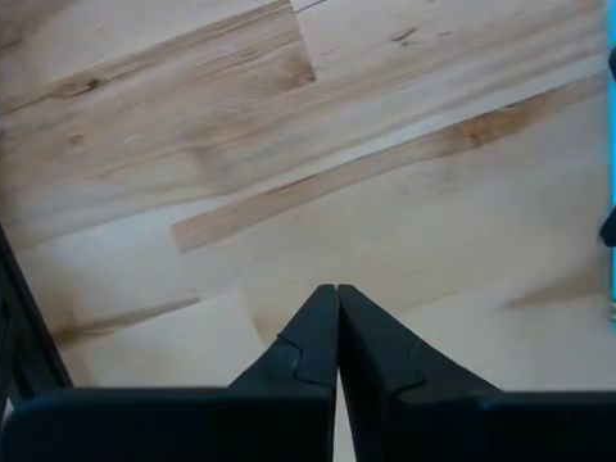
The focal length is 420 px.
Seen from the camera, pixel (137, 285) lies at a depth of 22 centimeters.
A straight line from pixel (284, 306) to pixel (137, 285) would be 8 centimeters long.
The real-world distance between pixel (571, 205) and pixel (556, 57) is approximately 8 centimeters.
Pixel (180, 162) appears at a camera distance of 21 centimeters.
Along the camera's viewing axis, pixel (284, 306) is 22 centimeters out.
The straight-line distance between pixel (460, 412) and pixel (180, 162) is 19 centimeters.
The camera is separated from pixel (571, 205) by 22 centimeters.
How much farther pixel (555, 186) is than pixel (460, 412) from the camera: 18 centimeters.
